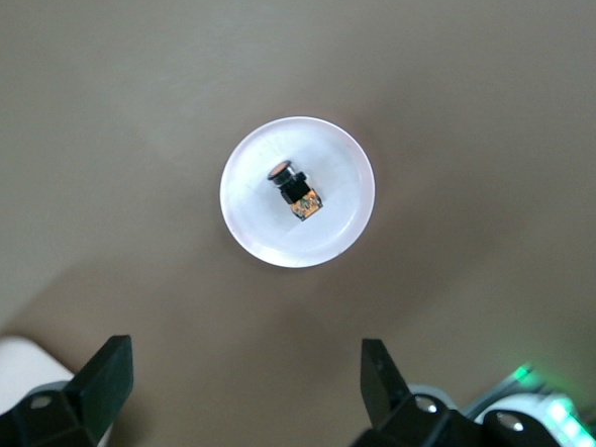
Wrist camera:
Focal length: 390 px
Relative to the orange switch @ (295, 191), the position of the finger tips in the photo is lower.
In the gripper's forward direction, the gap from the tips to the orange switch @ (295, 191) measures 29.8 cm.
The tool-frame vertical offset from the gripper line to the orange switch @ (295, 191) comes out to 4.2 cm up.
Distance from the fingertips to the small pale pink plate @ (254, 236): 33.0 cm.
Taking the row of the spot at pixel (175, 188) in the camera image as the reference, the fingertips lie below it.
